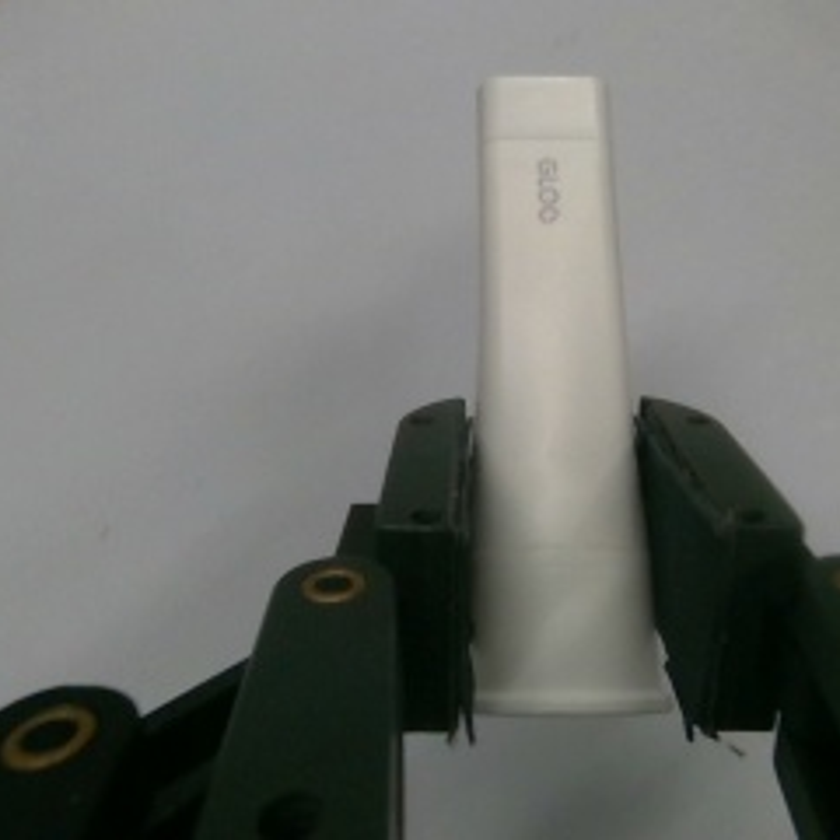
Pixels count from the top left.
Does the white tube measure less than 0.04 metres from side to side? -> Yes
Need the white tube's length. I need it in metres. Just the number. -> 0.07
What's the camera depth reading for the white tube? I need it in metres. Just the number. -> 0.08
